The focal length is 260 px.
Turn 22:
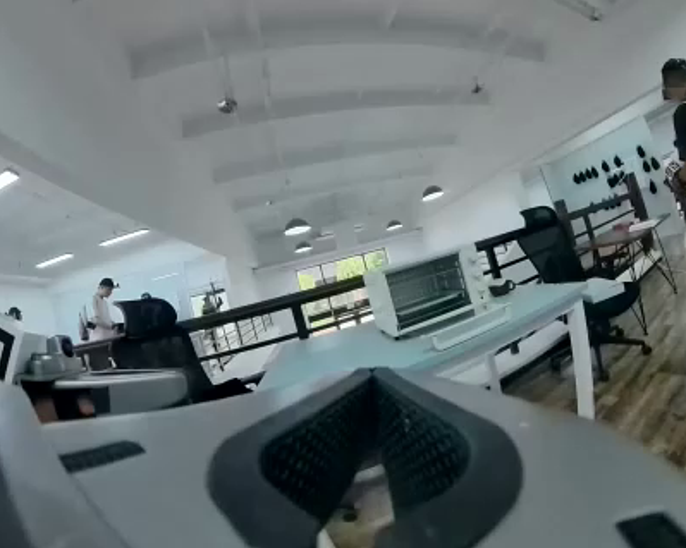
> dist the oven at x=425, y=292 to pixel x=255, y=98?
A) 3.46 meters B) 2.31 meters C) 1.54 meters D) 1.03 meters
A
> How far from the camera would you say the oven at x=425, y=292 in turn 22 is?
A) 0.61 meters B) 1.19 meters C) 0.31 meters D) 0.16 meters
B
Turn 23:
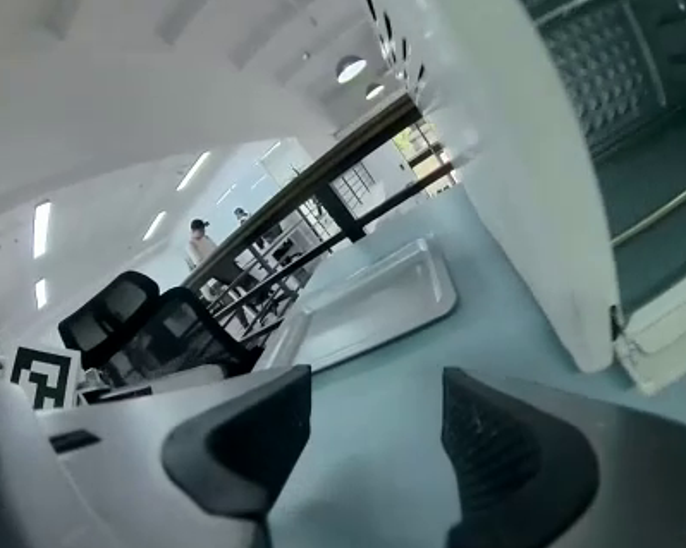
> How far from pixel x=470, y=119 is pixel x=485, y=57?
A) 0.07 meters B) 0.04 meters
B
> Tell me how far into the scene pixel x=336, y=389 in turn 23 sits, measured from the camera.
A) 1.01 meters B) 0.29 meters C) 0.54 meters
B
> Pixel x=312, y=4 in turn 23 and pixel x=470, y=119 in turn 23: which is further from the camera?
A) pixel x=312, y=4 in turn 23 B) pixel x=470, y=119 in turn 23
A
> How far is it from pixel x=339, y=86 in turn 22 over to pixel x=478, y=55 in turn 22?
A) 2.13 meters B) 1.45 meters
A
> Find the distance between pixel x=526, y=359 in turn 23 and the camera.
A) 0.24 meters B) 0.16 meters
B
